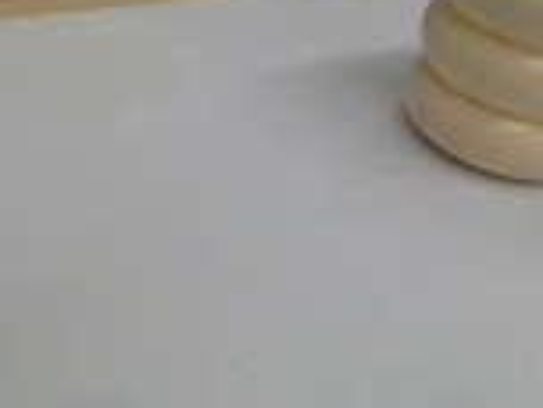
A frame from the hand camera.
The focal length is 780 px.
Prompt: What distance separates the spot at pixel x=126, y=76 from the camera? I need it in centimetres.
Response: About 38.3 cm

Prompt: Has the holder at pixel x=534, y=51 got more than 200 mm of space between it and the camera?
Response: Yes

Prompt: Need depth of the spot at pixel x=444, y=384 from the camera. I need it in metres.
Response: About 0.257 m

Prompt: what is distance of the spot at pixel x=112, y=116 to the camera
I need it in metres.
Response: About 0.353 m

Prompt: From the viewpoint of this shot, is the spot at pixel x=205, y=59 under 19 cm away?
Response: No

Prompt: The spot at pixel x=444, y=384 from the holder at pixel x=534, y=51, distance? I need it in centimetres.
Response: About 15.0 cm

